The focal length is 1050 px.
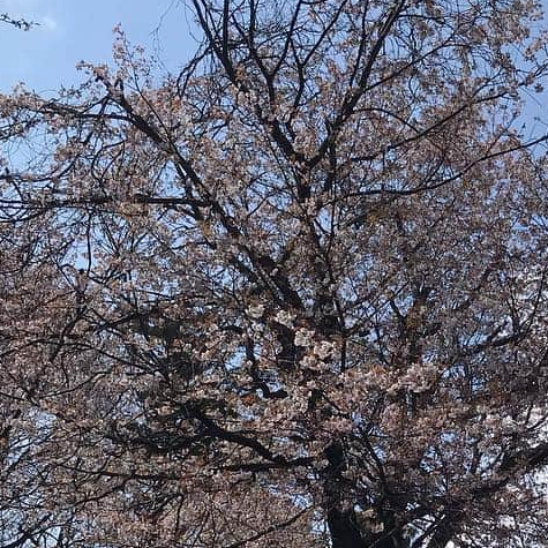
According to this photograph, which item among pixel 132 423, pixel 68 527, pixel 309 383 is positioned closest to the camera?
pixel 309 383

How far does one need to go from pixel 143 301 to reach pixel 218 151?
137cm

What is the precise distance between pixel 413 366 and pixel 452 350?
1697 millimetres

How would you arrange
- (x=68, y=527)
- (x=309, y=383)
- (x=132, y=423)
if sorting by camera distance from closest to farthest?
(x=309, y=383)
(x=132, y=423)
(x=68, y=527)

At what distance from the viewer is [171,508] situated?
360 inches

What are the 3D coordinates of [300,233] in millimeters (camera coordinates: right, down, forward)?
(207, -305, 8012)

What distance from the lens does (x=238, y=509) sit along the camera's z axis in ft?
30.8

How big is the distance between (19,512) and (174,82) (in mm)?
5254

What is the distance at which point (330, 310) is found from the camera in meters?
7.91

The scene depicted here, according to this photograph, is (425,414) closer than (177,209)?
Yes

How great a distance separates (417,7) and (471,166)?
1415 mm

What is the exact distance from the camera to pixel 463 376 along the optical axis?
845cm

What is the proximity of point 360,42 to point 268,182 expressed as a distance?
150 cm

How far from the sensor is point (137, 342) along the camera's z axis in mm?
7972

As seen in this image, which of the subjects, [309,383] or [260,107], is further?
[260,107]

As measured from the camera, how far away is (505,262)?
8932 millimetres

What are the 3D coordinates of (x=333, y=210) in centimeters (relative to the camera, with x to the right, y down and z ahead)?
(48, -50, 829)

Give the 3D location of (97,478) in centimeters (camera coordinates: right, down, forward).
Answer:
(-141, 164, 855)

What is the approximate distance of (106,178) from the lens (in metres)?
8.55

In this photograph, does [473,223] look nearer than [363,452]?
No

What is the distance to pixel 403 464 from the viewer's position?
23.4ft

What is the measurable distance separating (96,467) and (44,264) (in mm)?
1659

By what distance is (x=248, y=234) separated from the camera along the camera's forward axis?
26.6 ft
